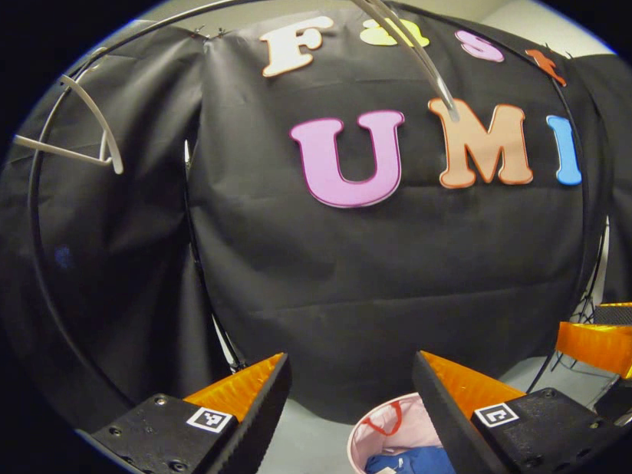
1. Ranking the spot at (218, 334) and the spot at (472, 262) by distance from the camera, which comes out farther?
Looks like the spot at (218, 334).
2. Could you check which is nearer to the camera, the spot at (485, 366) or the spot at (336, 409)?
Going with the spot at (485, 366).
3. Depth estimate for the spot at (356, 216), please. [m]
Looks like 0.62 m.
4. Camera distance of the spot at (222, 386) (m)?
0.09 m or so.
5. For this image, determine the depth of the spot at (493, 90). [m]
0.47 m, roughly.
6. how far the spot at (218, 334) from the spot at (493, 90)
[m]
About 1.26 m apart.
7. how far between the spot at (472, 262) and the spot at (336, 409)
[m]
Somewhere around 0.83 m.
